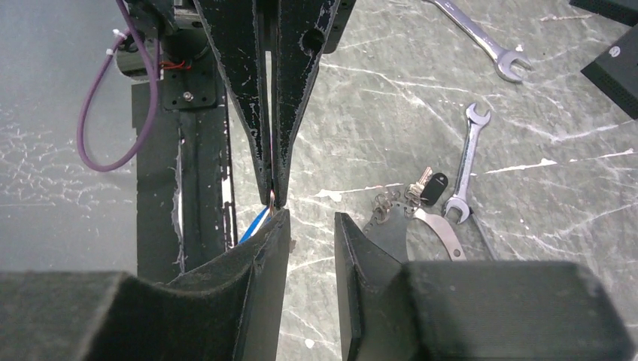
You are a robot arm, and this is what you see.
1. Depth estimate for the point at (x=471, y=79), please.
From where the picture was taken, the point at (x=471, y=79) is about 0.467 metres away.
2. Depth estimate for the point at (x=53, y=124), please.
From where the picture was taken, the point at (x=53, y=124) is about 0.433 metres away.
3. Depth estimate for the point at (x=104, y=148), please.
From where the picture was taken, the point at (x=104, y=148) is about 0.427 metres away.
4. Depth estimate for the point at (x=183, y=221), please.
From where the picture was taken, the point at (x=183, y=221) is about 0.404 metres away.
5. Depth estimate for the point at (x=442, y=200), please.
From where the picture was taken, the point at (x=442, y=200) is about 0.421 metres away.
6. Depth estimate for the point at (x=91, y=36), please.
From where the picture was taken, the point at (x=91, y=36) is about 0.468 metres away.
